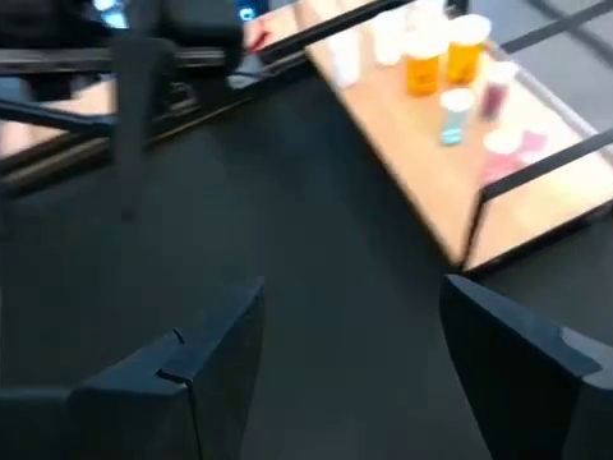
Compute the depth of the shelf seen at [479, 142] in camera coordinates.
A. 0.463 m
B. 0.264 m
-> A. 0.463 m
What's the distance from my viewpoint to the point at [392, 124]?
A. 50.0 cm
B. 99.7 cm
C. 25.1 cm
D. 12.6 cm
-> A. 50.0 cm
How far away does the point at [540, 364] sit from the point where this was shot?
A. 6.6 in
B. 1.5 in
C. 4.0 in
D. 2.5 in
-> D. 2.5 in
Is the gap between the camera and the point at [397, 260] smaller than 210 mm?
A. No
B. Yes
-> A. No
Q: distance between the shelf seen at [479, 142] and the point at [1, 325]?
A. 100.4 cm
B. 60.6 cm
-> B. 60.6 cm
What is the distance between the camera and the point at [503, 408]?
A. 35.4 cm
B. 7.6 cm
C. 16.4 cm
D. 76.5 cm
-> B. 7.6 cm
